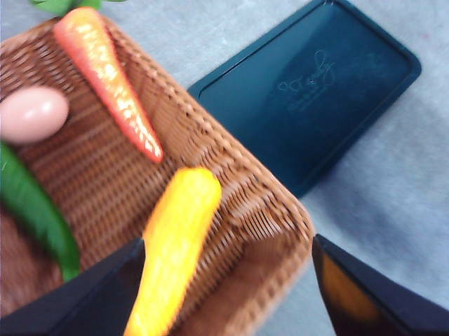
The end effector points straight at the orange carrot after shifting 10.4 centimeters left and 4.8 centimeters up.
The in-plane displacement between the gripper axis and the corn amounts to 4.0 centimeters left and 6.2 centimeters down.
The left/right displacement of the long green vegetable relative to the tool tip is 14.8 centimeters left.
The sideways correction needed to align the end effector with the basket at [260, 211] is 2.5 centimeters right.
